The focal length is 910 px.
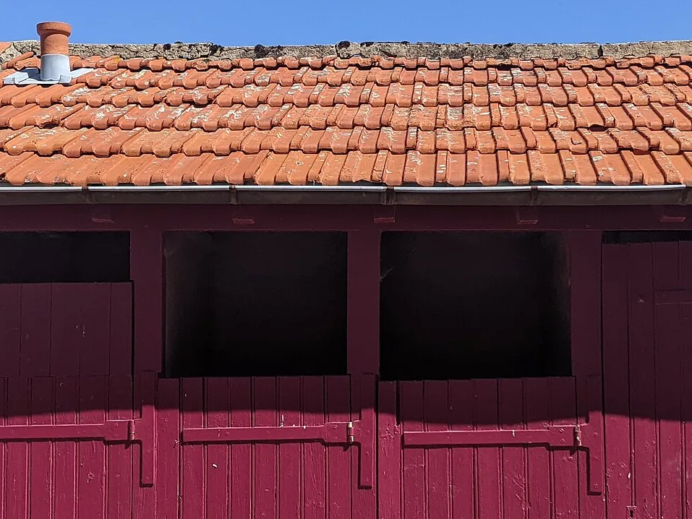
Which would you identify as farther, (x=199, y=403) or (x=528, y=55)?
(x=528, y=55)

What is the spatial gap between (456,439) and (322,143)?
1.77 meters

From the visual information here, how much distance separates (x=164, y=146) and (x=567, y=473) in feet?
9.16

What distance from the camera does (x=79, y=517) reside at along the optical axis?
4.74 metres

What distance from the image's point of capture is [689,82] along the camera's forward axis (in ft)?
19.7

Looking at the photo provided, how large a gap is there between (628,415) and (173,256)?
8.96 feet

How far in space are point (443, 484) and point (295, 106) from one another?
2.51 m

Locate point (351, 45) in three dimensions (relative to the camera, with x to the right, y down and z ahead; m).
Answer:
(0.04, -1.60, 6.95)

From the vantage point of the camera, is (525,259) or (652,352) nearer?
(652,352)

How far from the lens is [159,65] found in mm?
6595

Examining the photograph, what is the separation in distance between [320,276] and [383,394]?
268 cm

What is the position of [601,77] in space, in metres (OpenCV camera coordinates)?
(1.72, -1.22, 6.20)

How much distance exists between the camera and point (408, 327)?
7331 mm

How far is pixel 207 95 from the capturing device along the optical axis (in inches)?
234

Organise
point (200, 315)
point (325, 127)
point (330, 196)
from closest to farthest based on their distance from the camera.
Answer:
1. point (330, 196)
2. point (325, 127)
3. point (200, 315)

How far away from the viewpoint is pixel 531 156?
472 cm

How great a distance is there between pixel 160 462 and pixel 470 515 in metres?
1.67

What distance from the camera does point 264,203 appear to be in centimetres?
457

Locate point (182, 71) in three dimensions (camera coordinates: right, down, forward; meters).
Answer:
(-1.16, -1.33, 6.55)

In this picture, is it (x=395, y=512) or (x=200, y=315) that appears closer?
(x=395, y=512)

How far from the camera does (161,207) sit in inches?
189

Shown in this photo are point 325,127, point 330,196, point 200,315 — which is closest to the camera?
point 330,196

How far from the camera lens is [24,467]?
4.79 m
